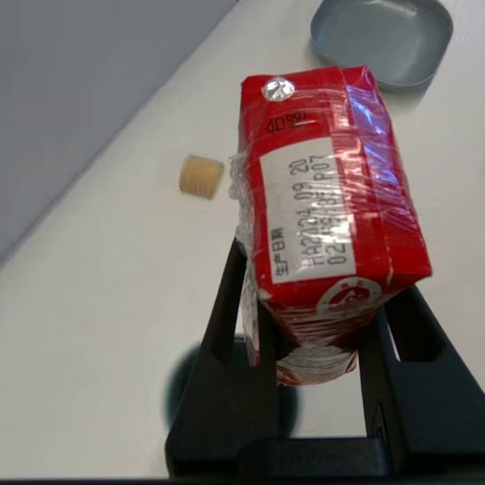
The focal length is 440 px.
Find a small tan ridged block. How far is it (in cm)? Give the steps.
Location: (201, 169)
Opposite edges: (180, 171), (218, 181)
Size in the image = √((218 − 180)² + (181 − 171)²) = 39 px
Real size ≈ 3.4 cm
Distance from the camera = focal length × real size ÷ size in the image = 440 × 3.4 ÷ 39 = 38.4 cm
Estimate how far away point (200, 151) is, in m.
0.41
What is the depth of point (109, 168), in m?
0.40
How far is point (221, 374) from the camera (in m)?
0.08
